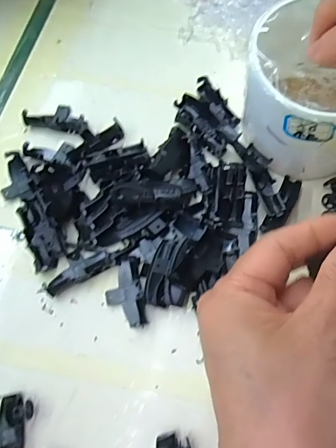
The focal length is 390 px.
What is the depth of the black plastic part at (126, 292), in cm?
23.2
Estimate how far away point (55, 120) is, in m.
0.26
